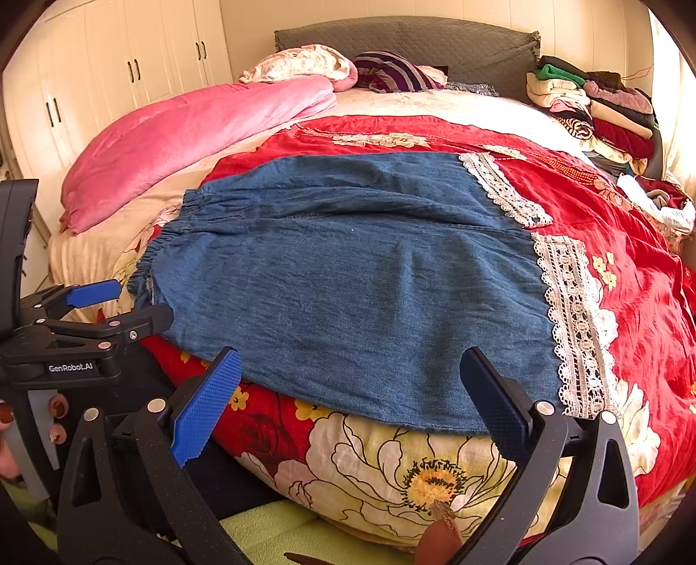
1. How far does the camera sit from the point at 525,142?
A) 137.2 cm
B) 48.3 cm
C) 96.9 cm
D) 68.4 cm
B
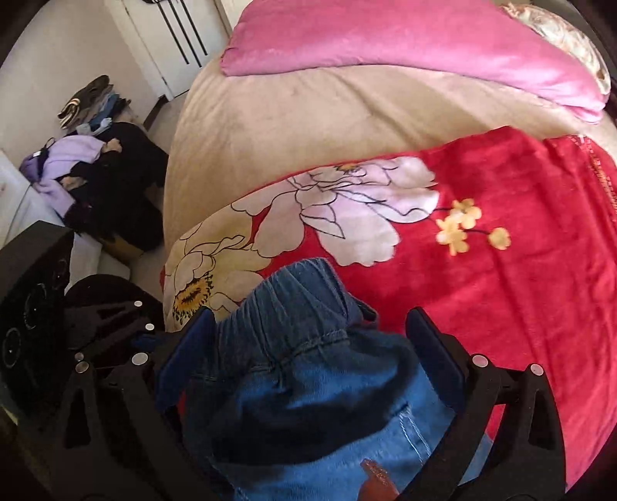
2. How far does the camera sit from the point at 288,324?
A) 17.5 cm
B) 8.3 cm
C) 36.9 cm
B
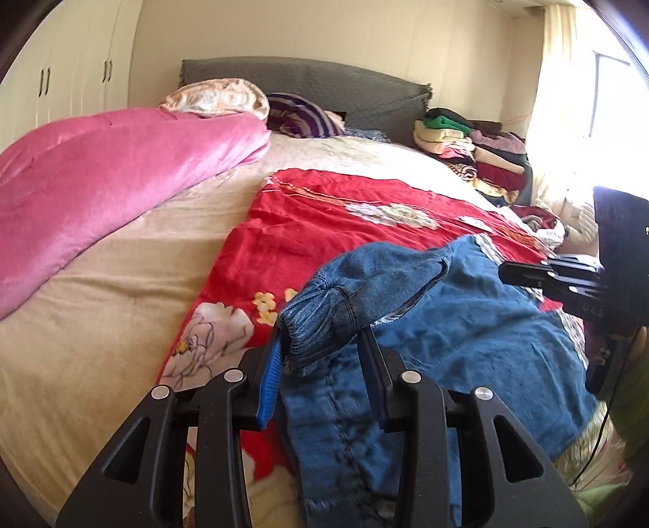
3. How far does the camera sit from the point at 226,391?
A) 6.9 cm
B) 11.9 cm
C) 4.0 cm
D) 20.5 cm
A
